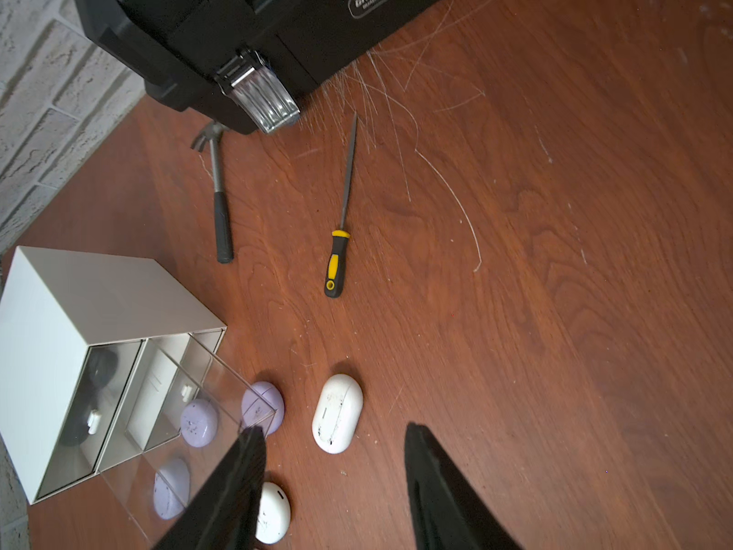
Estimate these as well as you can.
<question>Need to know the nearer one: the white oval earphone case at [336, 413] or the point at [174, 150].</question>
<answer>the white oval earphone case at [336, 413]</answer>
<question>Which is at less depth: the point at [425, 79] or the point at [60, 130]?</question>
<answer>The point at [425, 79] sits closer.</answer>
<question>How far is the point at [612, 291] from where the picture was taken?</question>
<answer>The depth is 23.5 centimeters.</answer>
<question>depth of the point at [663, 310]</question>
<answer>I'd say 22.6 centimeters.</answer>
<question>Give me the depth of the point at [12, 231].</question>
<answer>It's roughly 59.0 centimeters from the lens.</answer>
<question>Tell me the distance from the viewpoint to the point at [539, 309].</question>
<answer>That's 24.8 centimeters.</answer>
